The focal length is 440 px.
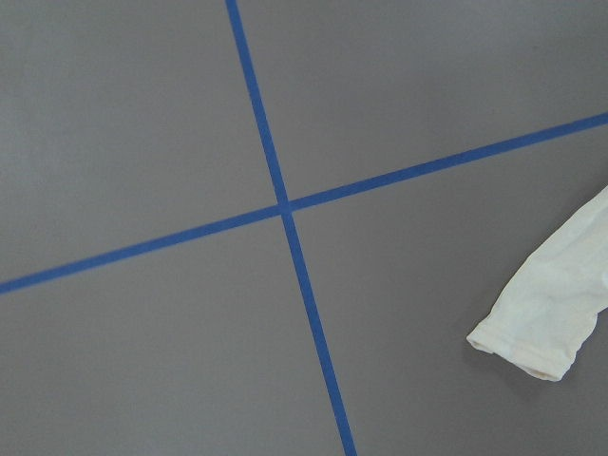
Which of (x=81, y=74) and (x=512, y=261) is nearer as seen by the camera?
(x=512, y=261)

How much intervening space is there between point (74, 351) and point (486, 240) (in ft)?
1.260

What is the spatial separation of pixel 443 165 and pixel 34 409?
1.412ft

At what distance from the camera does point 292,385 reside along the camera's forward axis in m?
0.391

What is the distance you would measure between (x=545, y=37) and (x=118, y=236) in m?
0.432

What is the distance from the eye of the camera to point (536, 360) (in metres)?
0.370

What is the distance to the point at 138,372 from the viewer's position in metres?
0.396

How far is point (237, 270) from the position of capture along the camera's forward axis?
1.309ft

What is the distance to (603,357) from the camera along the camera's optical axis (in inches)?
15.13

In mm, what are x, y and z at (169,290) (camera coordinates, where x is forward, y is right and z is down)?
(400, -122, 54)

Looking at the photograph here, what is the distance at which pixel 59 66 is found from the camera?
41.9cm

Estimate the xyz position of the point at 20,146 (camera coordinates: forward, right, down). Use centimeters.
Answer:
(41.5, -26.8, -7.9)

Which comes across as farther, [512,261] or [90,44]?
[90,44]

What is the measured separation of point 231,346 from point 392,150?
229 millimetres

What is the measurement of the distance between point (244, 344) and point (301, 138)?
19.4 centimetres

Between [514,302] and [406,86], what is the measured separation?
0.214m

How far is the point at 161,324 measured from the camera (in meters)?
0.398

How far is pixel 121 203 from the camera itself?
408 millimetres

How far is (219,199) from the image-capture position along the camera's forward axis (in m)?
0.404

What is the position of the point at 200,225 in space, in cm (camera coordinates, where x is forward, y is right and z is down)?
(40.3, -9.4, -0.5)
